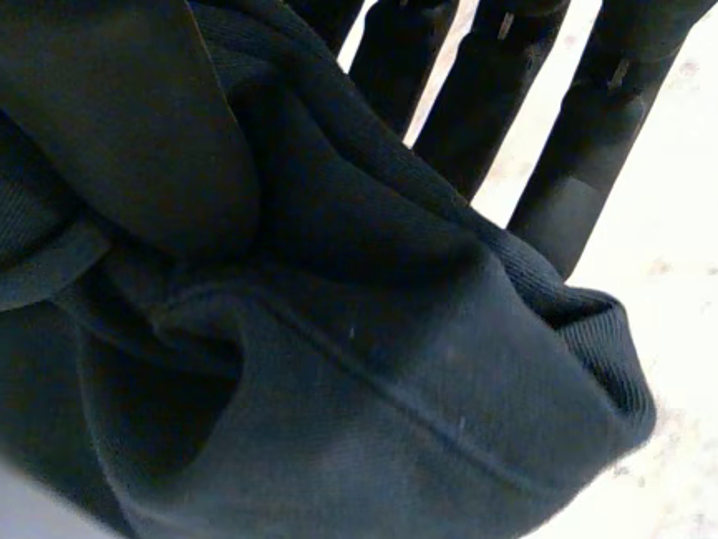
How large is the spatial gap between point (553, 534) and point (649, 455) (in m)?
0.112

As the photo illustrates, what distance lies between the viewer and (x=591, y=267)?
23.63 inches

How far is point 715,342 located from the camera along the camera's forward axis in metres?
0.578

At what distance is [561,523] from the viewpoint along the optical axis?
0.598m

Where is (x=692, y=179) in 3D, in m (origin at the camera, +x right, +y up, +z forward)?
(0.295, 0.079, 0.586)

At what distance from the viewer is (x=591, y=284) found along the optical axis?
0.599 m

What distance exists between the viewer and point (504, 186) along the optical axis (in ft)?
1.994

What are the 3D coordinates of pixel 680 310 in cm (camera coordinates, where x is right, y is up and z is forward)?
(28.3, -3.7, 58.4)

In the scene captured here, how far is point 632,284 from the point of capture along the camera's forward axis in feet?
1.944

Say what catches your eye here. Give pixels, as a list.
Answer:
- crumpled dark cloth (359,427)

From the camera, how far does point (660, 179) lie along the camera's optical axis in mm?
591

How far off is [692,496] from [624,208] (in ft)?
0.853

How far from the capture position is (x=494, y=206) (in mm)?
612
